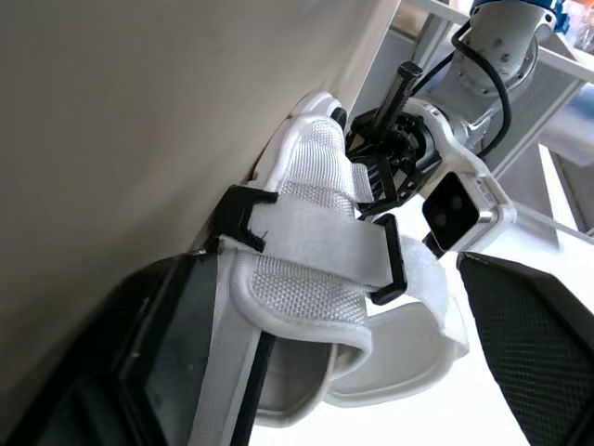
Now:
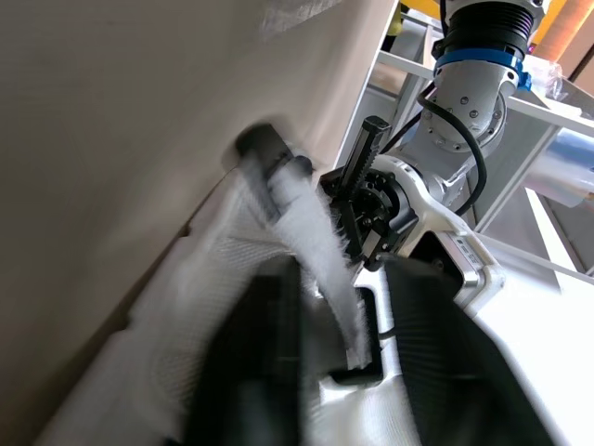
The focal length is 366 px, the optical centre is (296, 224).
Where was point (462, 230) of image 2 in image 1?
[482, 172]
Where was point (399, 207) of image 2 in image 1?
[425, 149]
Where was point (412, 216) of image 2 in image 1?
[437, 157]
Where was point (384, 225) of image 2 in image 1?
[411, 165]
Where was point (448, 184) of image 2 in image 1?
[473, 127]
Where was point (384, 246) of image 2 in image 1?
[410, 184]
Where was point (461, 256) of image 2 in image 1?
[479, 196]
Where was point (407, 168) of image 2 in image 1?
[436, 112]
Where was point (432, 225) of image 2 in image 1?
[455, 166]
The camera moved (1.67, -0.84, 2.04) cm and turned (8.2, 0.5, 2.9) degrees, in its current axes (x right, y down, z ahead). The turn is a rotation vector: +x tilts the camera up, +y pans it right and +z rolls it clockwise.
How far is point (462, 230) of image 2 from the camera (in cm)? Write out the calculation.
Match in image 1: (482, 172)
Lens distortion: small
With the camera's turn undone = (482, 172) rotated by (-8.2, -0.5, -2.9) degrees = (474, 216)
Disparity in y = 216 - 230 = -14 px
Pixels from centre = 216 - 224 = -8 px
Depth = (focal length · move down - pixels from centre · move ahead) / disparity = (366 · (-0.84) - (-8) · 2.04) / (-14) = (-307.44 - (-16.32)) / (-14) = -291.12 / (-14) = 20.8 cm
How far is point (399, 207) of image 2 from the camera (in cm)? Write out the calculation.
Match in image 1: (425, 149)
Lens distortion: small
With the camera's turn undone = (425, 149) rotated by (-8.2, -0.5, -2.9) degrees = (416, 196)
Disparity in x = 416 - 399 = 17 px
Pixels from centre = 416 - 296 = 120 px
Depth = (focal length · move right - pixels from centre · move ahead) / disparity = (366 · 1.67 - 120 · 2.04) / 17 = (611.22 - 244.8) / 17 = 366.42 / 17 = 21.6 cm
